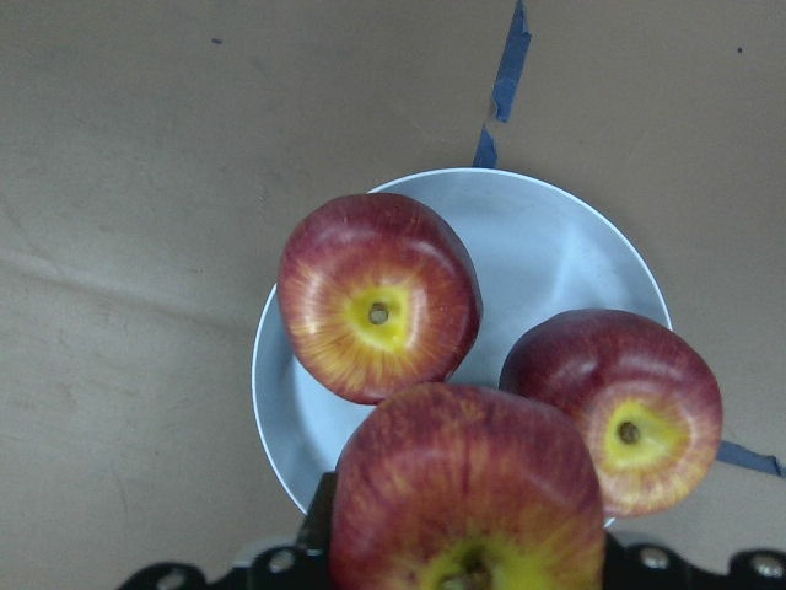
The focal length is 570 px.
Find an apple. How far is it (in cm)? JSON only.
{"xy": [468, 488], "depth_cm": 10.7}
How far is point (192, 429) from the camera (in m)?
0.270
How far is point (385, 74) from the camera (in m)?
0.247
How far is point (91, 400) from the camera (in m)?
0.269
